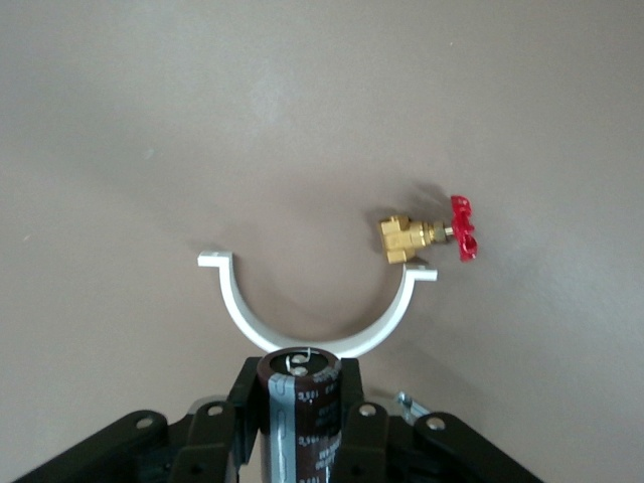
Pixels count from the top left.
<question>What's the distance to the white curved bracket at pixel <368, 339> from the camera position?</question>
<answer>33.4 cm</answer>
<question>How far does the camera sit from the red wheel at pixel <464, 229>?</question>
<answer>28.8 cm</answer>
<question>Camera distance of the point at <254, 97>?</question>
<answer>31.5 cm</answer>
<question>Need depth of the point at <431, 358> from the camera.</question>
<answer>35.8 cm</answer>
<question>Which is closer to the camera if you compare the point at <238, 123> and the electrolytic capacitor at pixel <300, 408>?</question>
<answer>The electrolytic capacitor at pixel <300, 408></answer>
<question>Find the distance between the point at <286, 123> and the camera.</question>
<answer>31.8 cm</answer>
